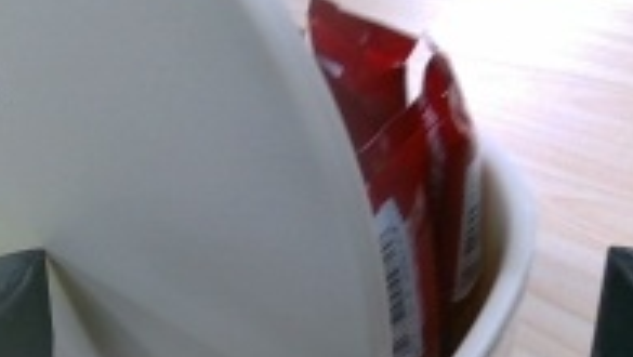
What's the additional depth of pixel (556,319) compared with pixel (371,160)?

Along the optical axis, pixel (556,319) is offset behind pixel (371,160) by 16.2 centimeters.

Is pixel (290,280) in excess of 13 centimeters from the lens? Yes or no?

no

Could you work out the distance between pixel (371,160) and pixel (290,280)?

The distance separating pixel (371,160) and pixel (290,280) is roughly 4.2 centimeters.

Pick the farther one: pixel (335,258) or pixel (478,235).

Measured from the camera, the farther of pixel (335,258) and pixel (478,235) is pixel (478,235).

